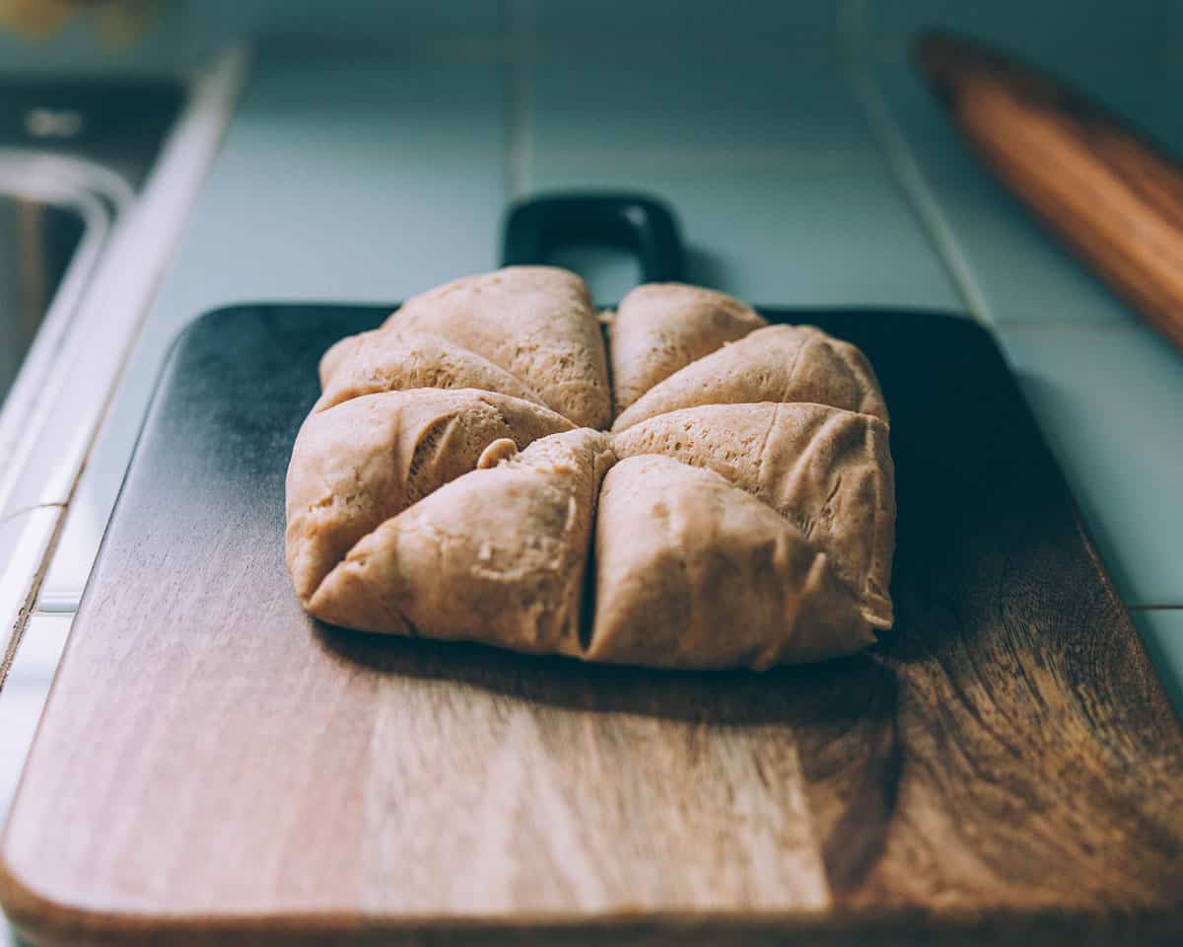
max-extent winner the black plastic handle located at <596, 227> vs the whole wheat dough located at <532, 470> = whole wheat dough
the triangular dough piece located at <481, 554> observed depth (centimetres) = 48.8
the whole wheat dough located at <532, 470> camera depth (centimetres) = 50.9
